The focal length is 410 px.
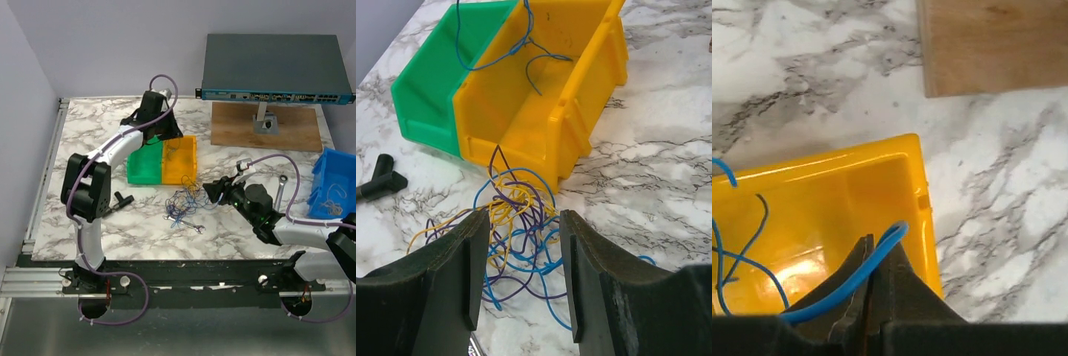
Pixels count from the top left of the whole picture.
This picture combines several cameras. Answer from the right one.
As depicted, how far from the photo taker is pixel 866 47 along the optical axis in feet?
0.893

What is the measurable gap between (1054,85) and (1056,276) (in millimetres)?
178

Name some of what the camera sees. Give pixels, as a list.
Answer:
- blue cable (834, 294)

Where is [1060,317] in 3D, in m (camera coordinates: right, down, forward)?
(0.168, 0.137, 0.393)

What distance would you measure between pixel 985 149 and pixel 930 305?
0.852 ft

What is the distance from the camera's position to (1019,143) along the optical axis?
34.8cm

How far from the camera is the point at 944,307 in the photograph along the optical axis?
0.083 m

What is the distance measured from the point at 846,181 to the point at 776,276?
0.240 feet

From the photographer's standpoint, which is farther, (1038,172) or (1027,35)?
(1038,172)

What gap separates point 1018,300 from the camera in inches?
14.20

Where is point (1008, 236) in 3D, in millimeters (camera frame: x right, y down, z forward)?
(103, 51, 349)

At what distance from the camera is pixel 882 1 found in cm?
27.6

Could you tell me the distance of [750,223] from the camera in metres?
0.238

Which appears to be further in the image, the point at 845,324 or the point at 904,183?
the point at 904,183

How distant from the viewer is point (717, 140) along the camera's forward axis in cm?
23.1

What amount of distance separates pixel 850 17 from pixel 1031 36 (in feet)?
0.503

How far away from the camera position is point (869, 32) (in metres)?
0.272
